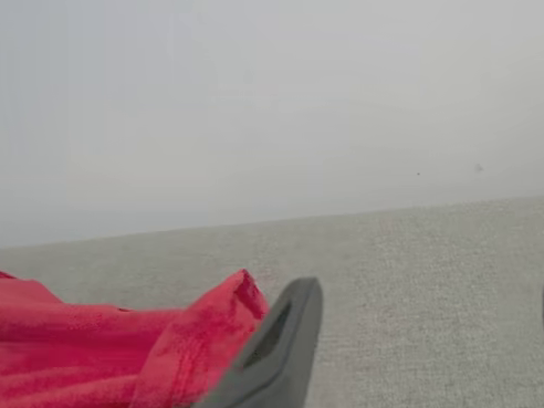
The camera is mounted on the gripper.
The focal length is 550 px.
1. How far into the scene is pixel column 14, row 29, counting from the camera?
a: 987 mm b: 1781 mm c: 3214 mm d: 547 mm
d: 547 mm
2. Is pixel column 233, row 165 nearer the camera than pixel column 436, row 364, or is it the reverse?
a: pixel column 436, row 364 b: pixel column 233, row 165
a: pixel column 436, row 364
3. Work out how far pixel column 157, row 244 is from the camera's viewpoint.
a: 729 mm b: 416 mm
b: 416 mm
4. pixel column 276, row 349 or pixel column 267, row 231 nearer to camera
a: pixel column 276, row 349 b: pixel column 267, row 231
a: pixel column 276, row 349
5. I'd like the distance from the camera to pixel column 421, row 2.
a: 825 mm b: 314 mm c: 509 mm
c: 509 mm
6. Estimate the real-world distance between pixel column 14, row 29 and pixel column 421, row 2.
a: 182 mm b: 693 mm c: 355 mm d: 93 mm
c: 355 mm
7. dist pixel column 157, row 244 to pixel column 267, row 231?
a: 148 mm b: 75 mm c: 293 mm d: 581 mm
b: 75 mm
